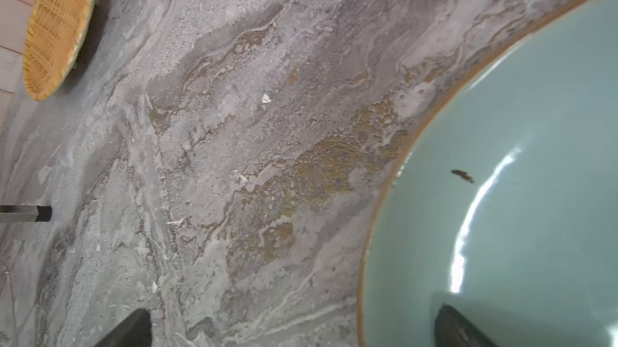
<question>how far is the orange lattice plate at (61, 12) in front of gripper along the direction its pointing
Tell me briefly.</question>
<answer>Estimated 33.3 cm.</answer>
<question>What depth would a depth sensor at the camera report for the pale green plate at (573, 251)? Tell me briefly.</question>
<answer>The pale green plate at (573, 251) sits about 8.4 cm away.</answer>
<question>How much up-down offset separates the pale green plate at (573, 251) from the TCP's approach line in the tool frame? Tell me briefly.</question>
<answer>Roughly 2.7 cm up.</answer>
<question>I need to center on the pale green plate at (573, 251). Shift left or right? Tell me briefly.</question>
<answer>Right, I think.</answer>
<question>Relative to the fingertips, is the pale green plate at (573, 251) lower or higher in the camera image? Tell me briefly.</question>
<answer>In the camera image, the pale green plate at (573, 251) appears higher than the fingertips.</answer>
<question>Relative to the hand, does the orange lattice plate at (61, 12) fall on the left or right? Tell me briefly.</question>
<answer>For the orange lattice plate at (61, 12), it's left.</answer>
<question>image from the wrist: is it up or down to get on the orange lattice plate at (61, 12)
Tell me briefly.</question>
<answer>Looks like up.</answer>
